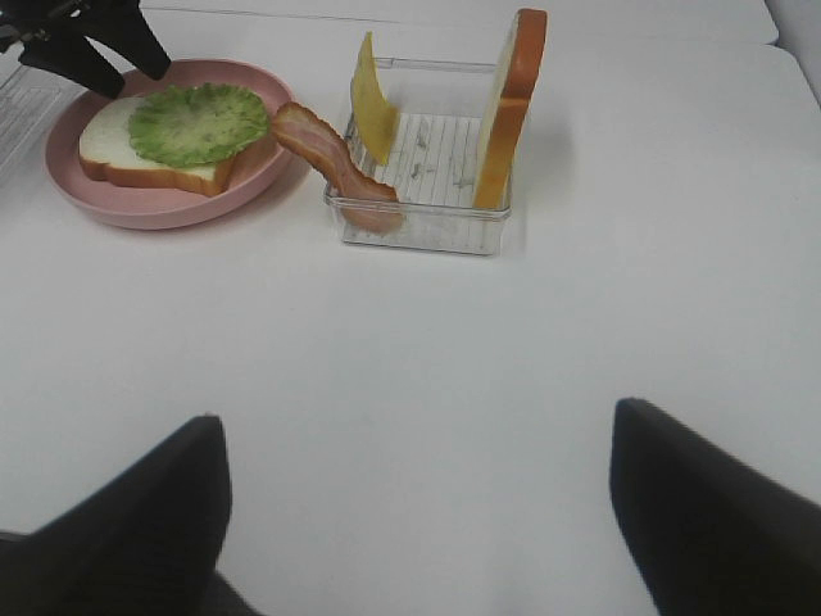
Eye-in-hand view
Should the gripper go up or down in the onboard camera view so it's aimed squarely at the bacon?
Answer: up
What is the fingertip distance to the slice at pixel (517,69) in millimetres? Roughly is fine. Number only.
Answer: 358
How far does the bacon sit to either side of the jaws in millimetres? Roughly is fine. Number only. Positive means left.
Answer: +70
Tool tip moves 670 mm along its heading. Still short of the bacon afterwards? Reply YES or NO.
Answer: NO.
